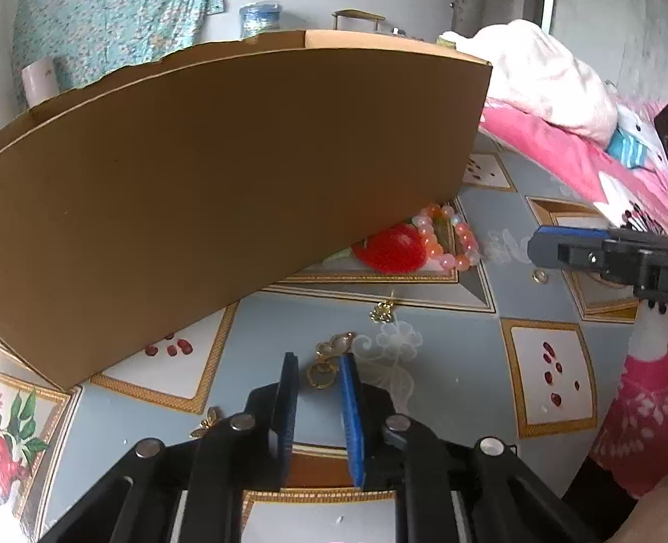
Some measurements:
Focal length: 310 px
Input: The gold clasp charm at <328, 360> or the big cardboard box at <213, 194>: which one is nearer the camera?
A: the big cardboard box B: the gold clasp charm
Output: A
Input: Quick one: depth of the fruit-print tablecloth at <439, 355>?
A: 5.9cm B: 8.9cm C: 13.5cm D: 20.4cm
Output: C
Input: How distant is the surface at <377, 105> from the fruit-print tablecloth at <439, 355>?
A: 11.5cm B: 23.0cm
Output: A
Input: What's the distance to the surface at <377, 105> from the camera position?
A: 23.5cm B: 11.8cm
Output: B
